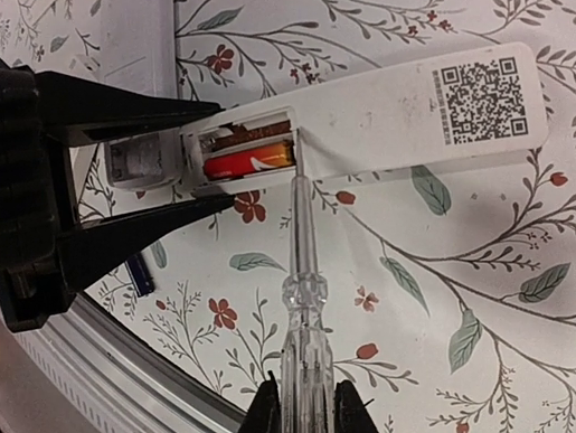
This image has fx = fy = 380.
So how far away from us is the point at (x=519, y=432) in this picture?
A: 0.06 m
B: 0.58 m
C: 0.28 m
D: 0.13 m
D
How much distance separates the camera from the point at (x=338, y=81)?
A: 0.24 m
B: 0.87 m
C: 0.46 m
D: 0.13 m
D
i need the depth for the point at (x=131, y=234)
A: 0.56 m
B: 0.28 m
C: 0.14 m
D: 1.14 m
C
